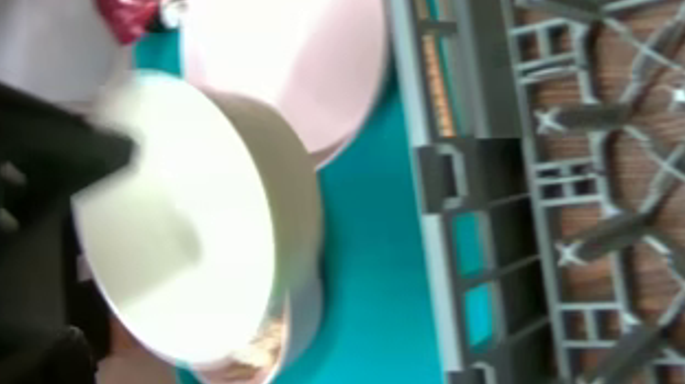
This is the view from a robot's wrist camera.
Edge to edge, how wide is the white bowl at [198, 222]? Approximately 10.4 cm.
How far is the white bowl at [198, 222] from where the picture was taken? 32.6 cm or so.
